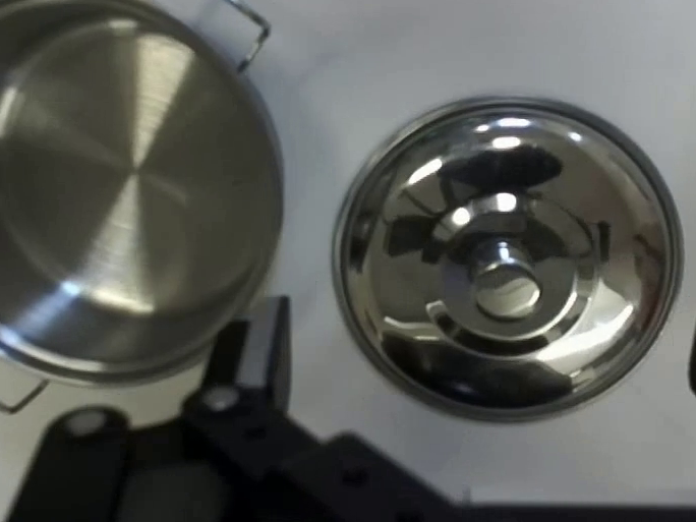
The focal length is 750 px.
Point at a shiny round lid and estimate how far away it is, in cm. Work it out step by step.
Location: (508, 238)
Edge pixels: (335, 258), (681, 258)
Span in the image = 681 - 335 = 346 px
Physical span ≈ 9.4 cm
Distance from the camera = focal length * physical span / span in the image = 750 * 9.4 / 346 = 20.4 cm
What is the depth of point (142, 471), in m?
0.10
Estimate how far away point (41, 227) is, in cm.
21.6
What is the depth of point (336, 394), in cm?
22.9
